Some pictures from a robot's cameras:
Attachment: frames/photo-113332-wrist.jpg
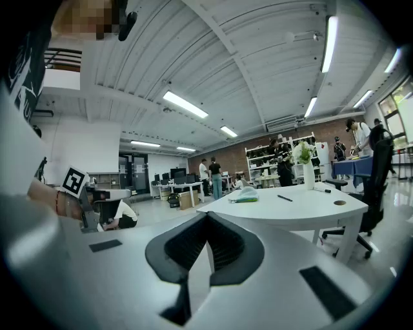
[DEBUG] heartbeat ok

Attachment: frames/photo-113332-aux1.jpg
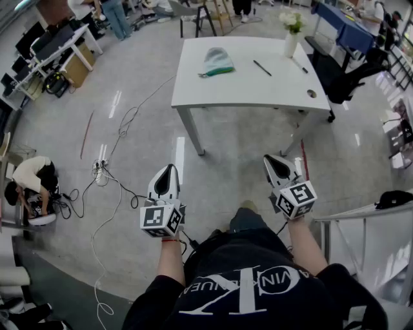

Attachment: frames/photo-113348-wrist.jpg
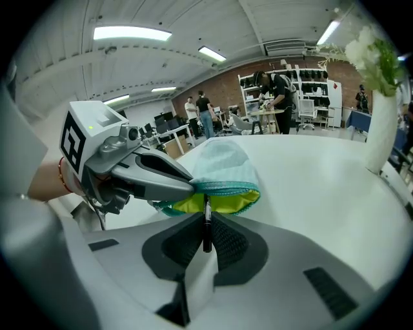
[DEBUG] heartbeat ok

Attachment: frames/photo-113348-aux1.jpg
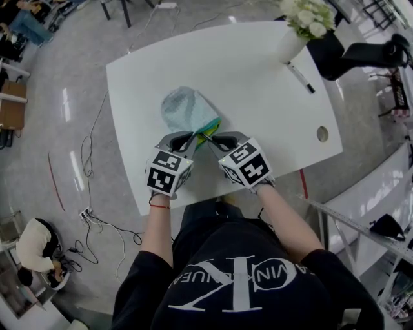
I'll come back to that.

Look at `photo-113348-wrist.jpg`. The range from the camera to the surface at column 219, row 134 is 324 centimeters.
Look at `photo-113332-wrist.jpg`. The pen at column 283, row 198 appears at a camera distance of 47 centimeters.
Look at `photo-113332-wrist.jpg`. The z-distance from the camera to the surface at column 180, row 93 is 191 centimeters.
